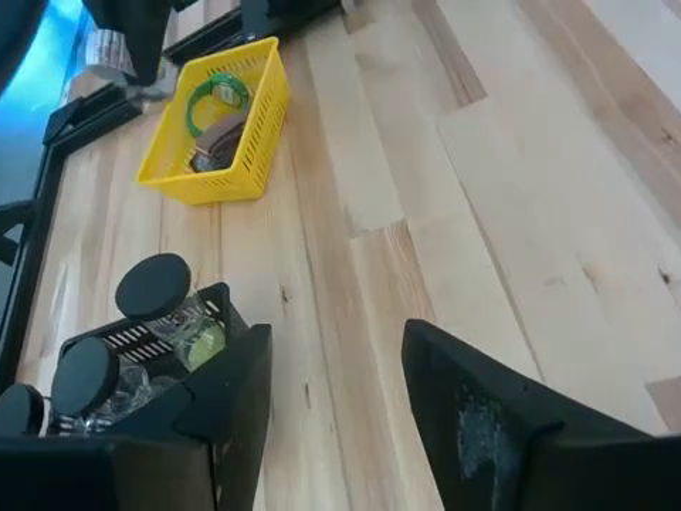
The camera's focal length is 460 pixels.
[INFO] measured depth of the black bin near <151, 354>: 13.9 inches
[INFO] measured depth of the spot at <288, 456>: 11.3 inches
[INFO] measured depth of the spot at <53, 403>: 9.7 inches
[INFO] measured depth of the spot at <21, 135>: 106.5 inches
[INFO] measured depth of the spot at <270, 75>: 15.7 inches
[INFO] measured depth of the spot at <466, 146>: 13.7 inches
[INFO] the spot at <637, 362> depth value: 9.6 inches
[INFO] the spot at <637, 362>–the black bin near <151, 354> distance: 12.6 inches
